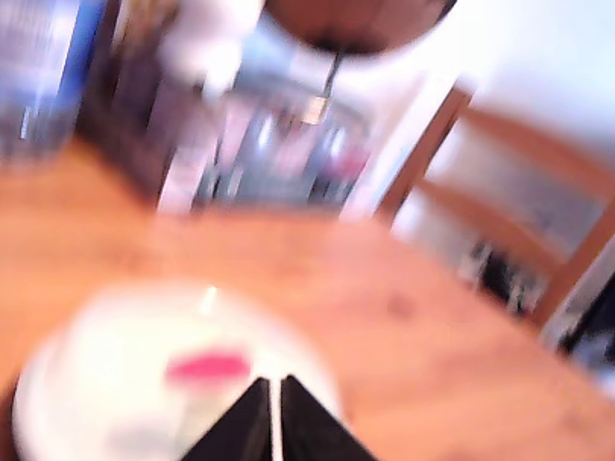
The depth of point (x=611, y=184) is 99.2 cm.
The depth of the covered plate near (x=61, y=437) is 35.3 cm.
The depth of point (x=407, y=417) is 52.7 cm.
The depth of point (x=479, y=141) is 111.1 cm.
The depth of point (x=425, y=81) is 116.5 cm.
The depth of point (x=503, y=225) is 106.8 cm.
